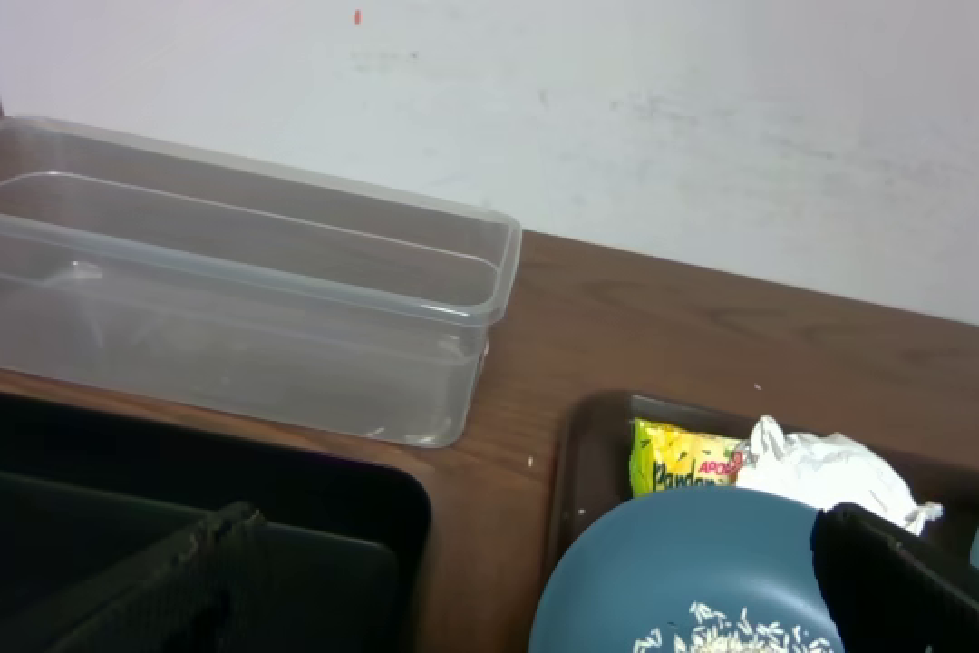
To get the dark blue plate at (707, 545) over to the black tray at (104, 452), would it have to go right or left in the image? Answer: Left
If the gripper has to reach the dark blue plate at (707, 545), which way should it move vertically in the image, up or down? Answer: Down
